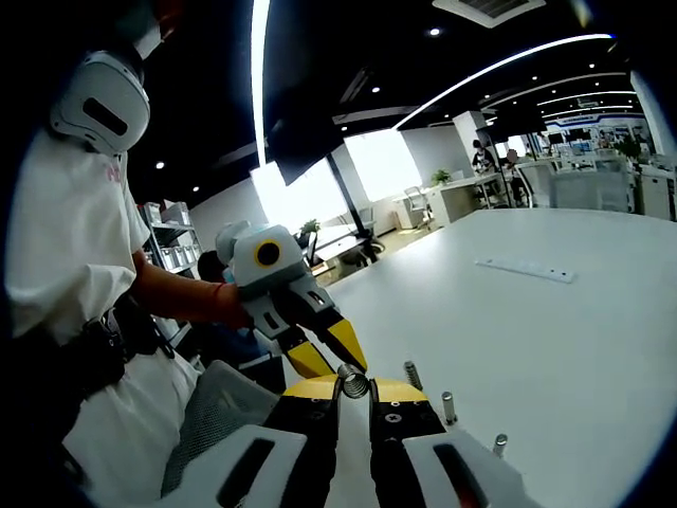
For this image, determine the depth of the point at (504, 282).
42.5 cm.
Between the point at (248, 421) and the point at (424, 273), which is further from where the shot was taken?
The point at (424, 273).
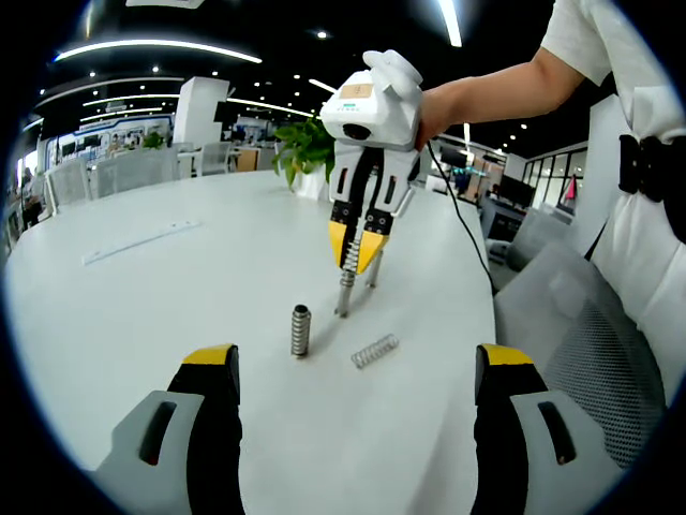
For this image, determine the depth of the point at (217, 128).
433.1 cm.
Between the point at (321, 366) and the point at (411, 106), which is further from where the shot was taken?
The point at (321, 366).
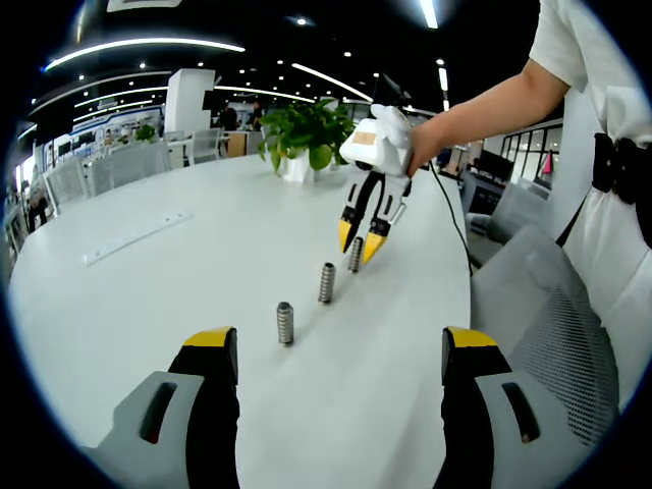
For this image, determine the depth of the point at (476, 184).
217.7 cm.
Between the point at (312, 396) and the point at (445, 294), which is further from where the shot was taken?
The point at (445, 294).
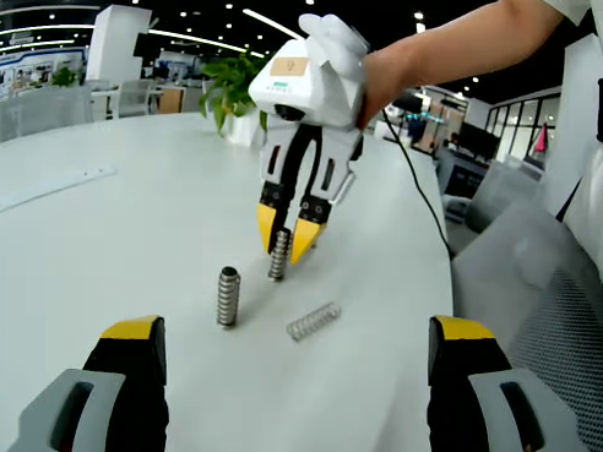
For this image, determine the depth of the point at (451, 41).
17.1 cm.
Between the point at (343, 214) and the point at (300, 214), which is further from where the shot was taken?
The point at (343, 214).
